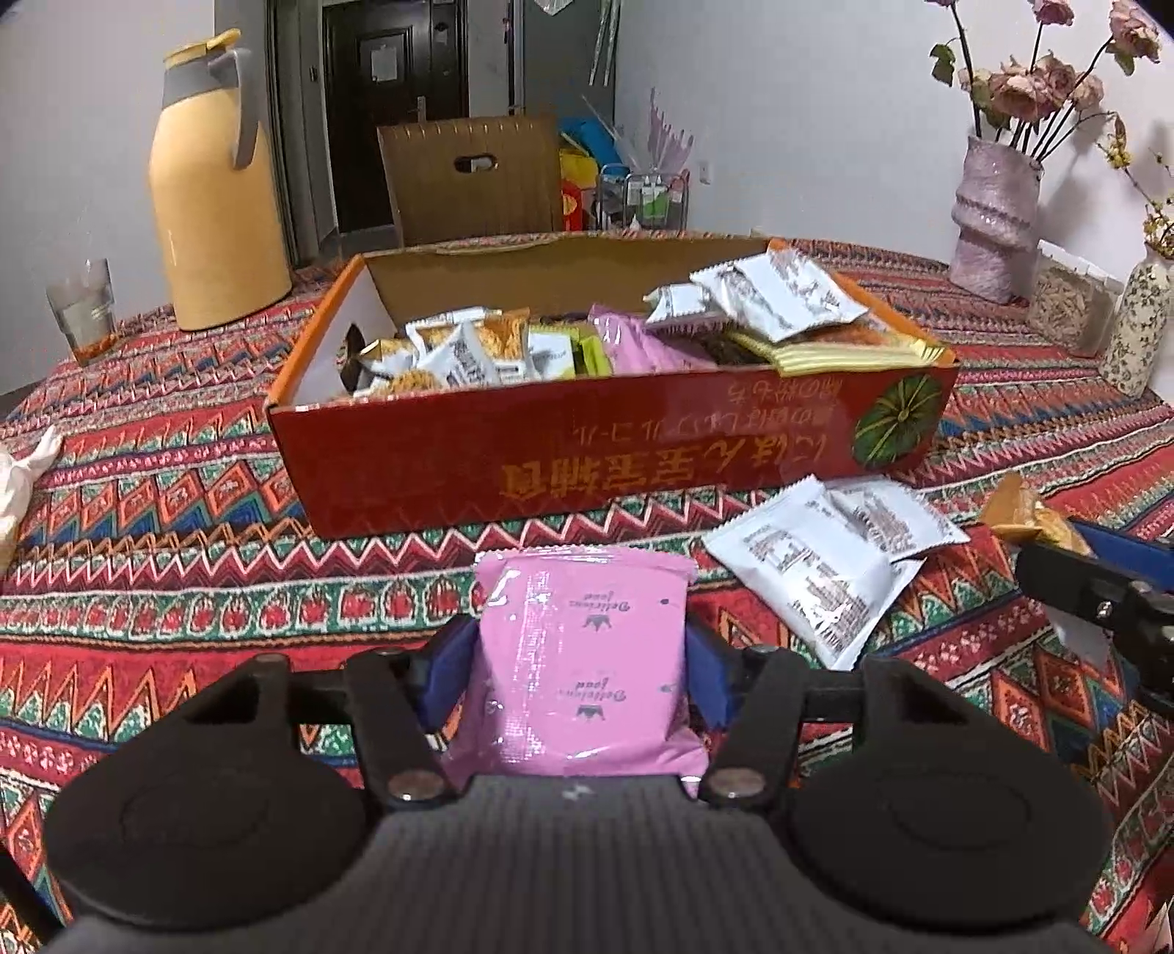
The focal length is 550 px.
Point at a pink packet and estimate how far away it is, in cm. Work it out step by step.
Position in the image: (584, 661)
Endpoints: (475, 662), (685, 664)
Apparent span = √((685 − 475)² + (664 − 662)²) = 210 px
Real span ≈ 5.2 cm
Depth = focal length × real span / apparent span = 550 × 5.2 / 210 = 13.6 cm
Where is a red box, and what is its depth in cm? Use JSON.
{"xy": [610, 448], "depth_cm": 22.1}
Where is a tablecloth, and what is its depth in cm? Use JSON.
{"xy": [184, 558], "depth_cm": 21.3}
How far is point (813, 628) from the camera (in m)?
0.176
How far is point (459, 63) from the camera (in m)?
3.384
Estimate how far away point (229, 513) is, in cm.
23.7
